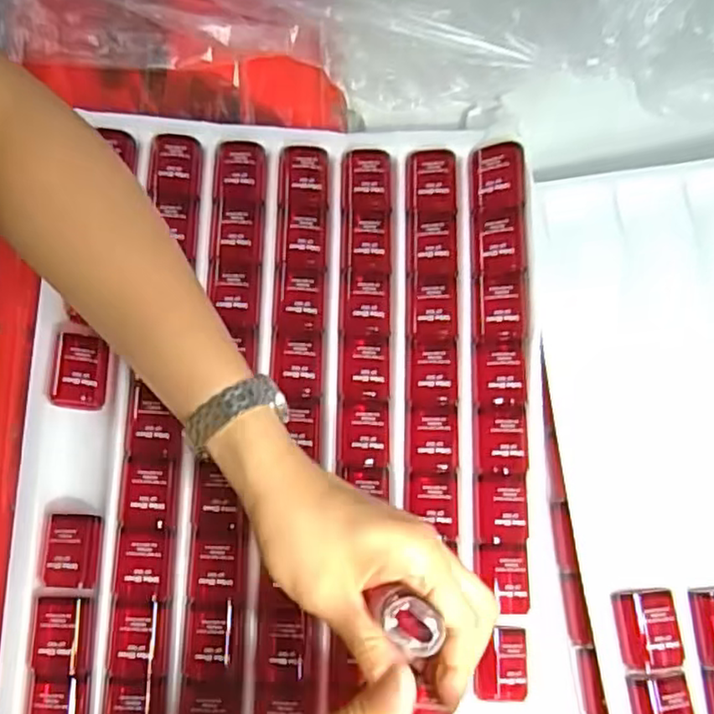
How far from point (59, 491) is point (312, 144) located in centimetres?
26.9

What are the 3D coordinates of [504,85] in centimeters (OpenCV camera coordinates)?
(9.3, -17.4, 48.0)

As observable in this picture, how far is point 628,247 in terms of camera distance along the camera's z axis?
445 millimetres

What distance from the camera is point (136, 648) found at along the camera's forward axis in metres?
0.320

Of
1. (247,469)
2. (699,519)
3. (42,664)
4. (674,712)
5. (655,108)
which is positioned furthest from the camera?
(655,108)

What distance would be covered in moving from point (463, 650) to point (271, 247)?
0.262 metres

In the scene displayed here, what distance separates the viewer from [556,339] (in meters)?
0.429

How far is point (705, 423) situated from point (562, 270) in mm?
126

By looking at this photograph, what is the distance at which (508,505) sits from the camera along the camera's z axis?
380 mm

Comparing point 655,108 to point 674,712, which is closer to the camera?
point 674,712

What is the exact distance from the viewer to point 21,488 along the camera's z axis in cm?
35.4

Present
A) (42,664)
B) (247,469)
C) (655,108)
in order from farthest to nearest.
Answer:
(655,108) > (42,664) > (247,469)

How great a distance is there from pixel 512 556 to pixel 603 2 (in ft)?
1.055

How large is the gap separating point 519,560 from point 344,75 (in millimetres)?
329

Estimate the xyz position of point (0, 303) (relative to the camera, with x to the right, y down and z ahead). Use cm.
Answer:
(-20.8, -3.0, 37.0)

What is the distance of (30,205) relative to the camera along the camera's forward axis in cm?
28.6

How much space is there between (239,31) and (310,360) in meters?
0.219

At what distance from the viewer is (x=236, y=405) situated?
0.282 m

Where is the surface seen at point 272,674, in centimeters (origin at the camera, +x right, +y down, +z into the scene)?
(-4.5, 17.2, 32.9)

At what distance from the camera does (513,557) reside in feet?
1.220

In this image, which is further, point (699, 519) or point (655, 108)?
point (655, 108)

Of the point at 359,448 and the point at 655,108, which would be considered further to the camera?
the point at 655,108

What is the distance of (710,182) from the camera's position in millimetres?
448
